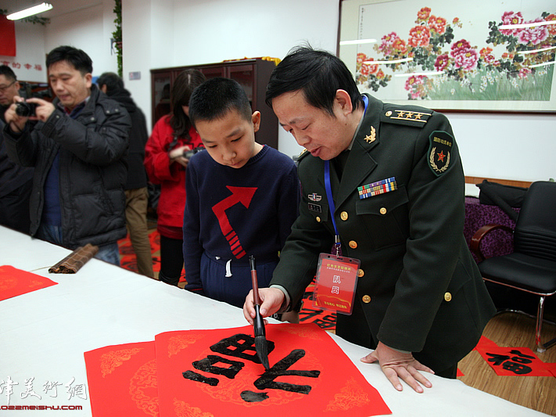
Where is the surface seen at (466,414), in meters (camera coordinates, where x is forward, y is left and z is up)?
(0.73, -0.34, -0.37)

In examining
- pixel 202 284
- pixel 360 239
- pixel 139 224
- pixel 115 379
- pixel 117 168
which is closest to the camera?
pixel 115 379

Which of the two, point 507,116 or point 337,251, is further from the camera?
point 507,116

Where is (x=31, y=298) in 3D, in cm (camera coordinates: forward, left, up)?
(122, 74, -27)

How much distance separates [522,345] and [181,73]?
7.97 ft

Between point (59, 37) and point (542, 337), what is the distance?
865 centimetres

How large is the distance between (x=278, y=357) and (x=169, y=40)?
17.1ft

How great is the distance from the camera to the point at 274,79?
0.88m

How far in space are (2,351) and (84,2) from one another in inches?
286

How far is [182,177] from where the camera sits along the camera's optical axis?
7.29 ft

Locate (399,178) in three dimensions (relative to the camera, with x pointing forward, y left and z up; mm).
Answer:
(895, -269, 66)

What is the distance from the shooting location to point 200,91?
3.85ft

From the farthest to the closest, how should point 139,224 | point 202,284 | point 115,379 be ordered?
point 139,224 → point 202,284 → point 115,379

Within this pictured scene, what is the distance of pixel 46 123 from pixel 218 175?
849mm

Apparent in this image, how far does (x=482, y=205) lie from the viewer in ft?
9.42

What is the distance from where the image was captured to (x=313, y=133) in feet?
2.91

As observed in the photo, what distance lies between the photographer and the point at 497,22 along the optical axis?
3.07m

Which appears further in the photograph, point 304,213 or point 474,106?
point 474,106

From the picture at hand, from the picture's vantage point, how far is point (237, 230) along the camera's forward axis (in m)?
1.31

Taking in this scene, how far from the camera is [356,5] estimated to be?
3.71 meters

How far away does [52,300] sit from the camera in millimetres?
1205

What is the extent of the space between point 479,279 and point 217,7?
4723mm
